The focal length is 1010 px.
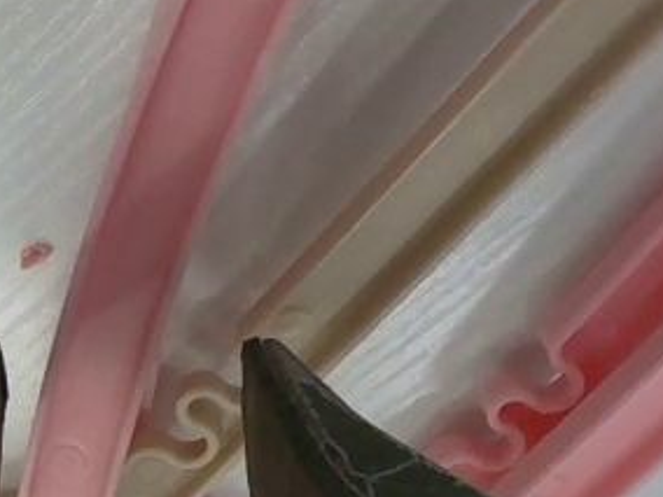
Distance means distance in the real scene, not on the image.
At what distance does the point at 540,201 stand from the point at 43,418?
88 mm

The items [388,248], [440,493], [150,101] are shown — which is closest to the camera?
[440,493]

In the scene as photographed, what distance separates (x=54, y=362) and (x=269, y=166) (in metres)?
0.046

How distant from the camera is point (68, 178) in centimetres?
15.8

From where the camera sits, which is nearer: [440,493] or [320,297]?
[440,493]

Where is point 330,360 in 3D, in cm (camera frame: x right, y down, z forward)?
(-0.1, 1.9, 17.5)

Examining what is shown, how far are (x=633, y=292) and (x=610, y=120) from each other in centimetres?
3.0

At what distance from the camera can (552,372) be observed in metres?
0.184

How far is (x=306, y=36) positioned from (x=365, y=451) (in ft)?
0.249

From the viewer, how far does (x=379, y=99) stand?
162mm

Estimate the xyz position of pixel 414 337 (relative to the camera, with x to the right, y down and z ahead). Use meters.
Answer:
(0.013, 0.015, 0.180)

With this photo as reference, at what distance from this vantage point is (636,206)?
6.89 inches

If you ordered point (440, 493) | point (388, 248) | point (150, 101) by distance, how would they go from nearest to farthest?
point (440, 493)
point (150, 101)
point (388, 248)

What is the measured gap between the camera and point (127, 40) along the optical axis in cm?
15.1

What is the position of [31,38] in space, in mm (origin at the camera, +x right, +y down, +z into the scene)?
(-46, -32, 148)

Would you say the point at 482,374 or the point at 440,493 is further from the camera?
the point at 482,374

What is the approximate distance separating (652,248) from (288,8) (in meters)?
0.074

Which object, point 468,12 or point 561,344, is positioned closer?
point 468,12

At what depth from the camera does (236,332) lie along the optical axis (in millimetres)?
172

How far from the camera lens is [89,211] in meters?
0.161

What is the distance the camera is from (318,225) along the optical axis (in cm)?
16.9

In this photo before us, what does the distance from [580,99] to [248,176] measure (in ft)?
0.171

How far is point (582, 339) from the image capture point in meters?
0.183
